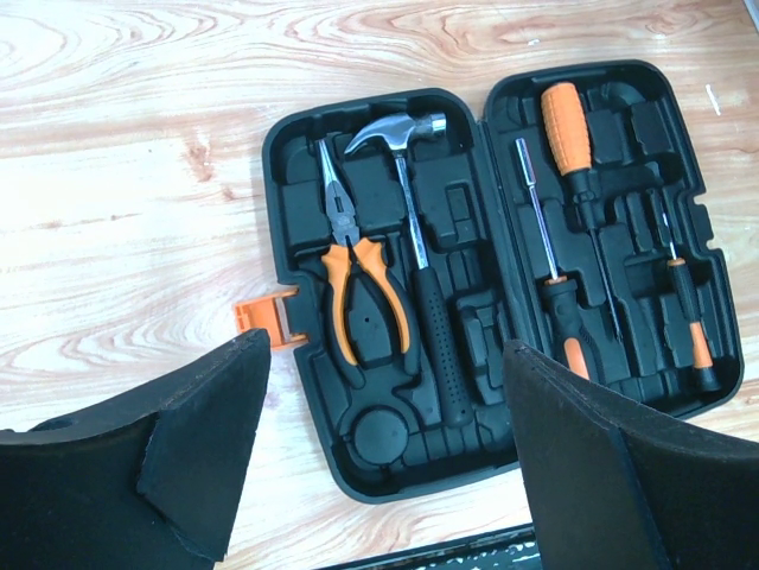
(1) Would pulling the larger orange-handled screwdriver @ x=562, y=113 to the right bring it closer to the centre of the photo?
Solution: No
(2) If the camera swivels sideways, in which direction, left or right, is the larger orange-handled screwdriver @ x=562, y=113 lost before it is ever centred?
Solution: Left
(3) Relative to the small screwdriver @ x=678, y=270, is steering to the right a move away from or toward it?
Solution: Toward
